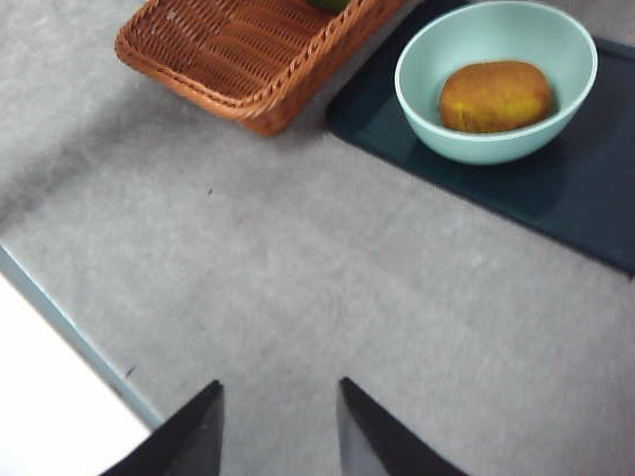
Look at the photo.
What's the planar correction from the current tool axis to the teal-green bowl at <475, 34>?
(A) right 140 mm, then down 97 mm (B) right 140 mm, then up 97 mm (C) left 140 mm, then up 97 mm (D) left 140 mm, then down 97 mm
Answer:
B
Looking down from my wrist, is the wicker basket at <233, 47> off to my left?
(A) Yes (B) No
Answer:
A
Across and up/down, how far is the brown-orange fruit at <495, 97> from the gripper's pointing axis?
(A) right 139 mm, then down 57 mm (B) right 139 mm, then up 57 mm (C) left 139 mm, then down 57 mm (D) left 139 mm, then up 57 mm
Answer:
B
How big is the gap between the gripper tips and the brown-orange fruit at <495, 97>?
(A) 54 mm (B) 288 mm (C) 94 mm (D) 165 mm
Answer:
B
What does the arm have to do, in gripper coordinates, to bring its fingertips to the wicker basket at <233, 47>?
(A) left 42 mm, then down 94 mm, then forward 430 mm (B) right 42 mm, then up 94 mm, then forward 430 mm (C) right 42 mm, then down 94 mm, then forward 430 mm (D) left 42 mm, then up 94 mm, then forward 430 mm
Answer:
D
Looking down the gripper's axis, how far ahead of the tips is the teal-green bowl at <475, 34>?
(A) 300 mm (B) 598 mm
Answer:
A
